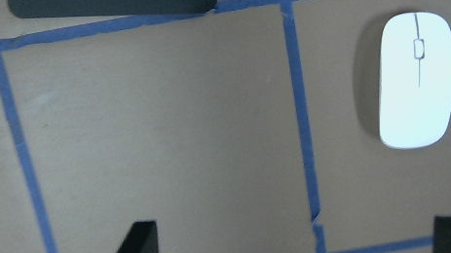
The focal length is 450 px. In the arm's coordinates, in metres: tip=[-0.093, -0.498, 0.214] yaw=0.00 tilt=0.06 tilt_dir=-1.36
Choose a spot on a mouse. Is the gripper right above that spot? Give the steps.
Mouse: at (416, 91)
Going straight down, the gripper lands at: (270, 93)
Error right in the image ≈ 0.114 m
Error up in the image ≈ 0.005 m
Image right, in the arm's axes = (cos(yaw), sin(yaw)) = (cos(0.00), sin(0.00)) = (1.000, 0.000)
Image up, in the arm's axes = (-sin(yaw), cos(yaw)) = (0.000, 1.000)
Move = error right · image right + error up · image up = 0.114 · (1.000, 0.000) + 0.005 · (0.000, 1.000) = (0.114, 0.005) m
Goal = tip + move = (-0.093, -0.498) + (0.114, 0.005) = (0.021, -0.493) m
Distance to move = √(0.114² + 0.005²) = 0.114 m
Lined up (within 0.02 m)? 0.114 ≥ 0.02, so no
